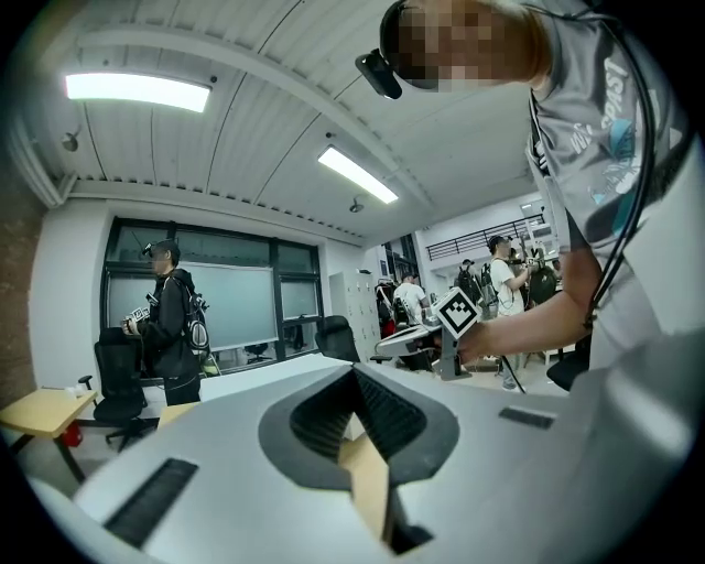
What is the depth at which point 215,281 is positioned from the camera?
2.044m

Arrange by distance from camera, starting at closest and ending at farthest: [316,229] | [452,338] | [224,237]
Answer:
[452,338] < [224,237] < [316,229]

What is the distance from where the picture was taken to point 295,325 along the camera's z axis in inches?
113.52

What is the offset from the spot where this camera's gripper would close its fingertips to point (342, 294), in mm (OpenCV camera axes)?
(-224, 176, 2839)

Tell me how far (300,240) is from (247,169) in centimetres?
159.5

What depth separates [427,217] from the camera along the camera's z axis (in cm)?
302.2

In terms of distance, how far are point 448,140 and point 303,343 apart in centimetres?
378.6

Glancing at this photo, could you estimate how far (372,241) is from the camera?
3744 millimetres

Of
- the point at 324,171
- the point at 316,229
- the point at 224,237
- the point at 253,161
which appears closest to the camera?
the point at 253,161

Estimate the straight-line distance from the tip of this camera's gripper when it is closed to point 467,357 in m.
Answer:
0.233

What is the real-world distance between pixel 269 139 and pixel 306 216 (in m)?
1.481

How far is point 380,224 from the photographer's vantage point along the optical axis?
3248mm

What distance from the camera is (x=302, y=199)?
7.415 ft

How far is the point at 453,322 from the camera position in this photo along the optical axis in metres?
0.232

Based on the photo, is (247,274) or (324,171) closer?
(324,171)

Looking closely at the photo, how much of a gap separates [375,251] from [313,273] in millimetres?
1654

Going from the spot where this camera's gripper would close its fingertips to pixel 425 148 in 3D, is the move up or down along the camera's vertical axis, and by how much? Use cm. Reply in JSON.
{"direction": "up", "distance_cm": 162.9}

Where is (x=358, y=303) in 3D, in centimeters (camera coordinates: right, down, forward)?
(8.4, 41.1, 312.5)

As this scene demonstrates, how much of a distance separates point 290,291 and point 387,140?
276.0cm

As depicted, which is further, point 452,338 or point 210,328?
point 210,328

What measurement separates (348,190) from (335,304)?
6.400ft

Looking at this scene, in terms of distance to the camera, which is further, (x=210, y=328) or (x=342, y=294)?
(x=342, y=294)

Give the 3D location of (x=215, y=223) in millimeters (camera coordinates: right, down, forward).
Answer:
(-1978, -841, 1887)

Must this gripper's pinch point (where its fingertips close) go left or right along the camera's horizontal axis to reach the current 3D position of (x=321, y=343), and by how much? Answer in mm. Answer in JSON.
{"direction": "left", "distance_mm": 319}

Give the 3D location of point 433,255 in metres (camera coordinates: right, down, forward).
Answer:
(2.129, -0.724, 4.177)

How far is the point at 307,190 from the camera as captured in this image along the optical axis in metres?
2.078

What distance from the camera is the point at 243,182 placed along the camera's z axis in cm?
167.8
